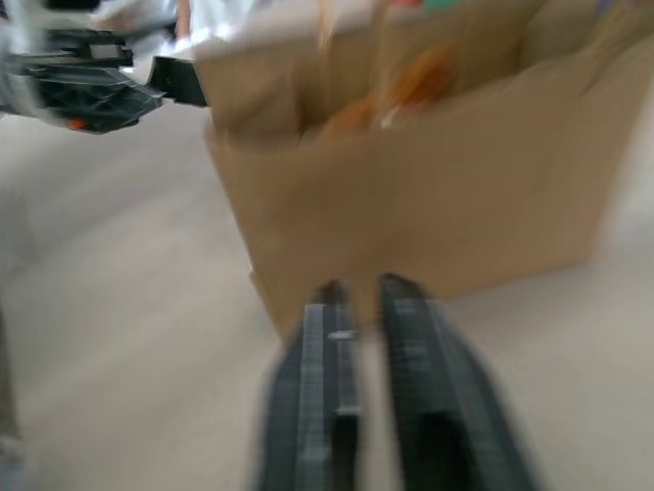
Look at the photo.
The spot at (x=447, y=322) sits 7.3 cm from the camera.
